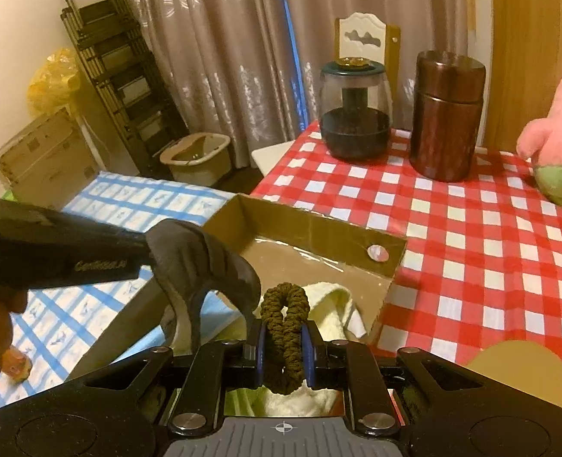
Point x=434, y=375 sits 7 cm from the camera.
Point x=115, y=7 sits 152 cm from the camera.
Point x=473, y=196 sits 43 cm from the camera.
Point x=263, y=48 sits 146 cm from the camera.
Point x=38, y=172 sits 108 cm from the camera.
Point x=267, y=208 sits 38 cm from the camera.
